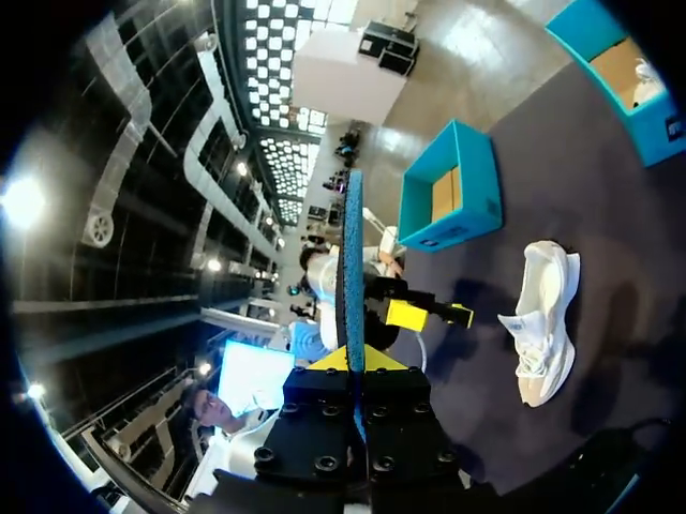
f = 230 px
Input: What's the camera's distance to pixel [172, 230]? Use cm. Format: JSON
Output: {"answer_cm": 423.6}
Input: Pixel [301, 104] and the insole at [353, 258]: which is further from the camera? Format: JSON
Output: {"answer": "pixel [301, 104]"}
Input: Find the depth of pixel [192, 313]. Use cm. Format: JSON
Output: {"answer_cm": 551.5}
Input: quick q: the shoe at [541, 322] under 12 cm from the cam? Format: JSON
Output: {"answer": false}
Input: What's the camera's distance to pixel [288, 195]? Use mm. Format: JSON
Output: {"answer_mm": 8041}
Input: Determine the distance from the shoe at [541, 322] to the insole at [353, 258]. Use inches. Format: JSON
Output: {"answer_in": 11.7}
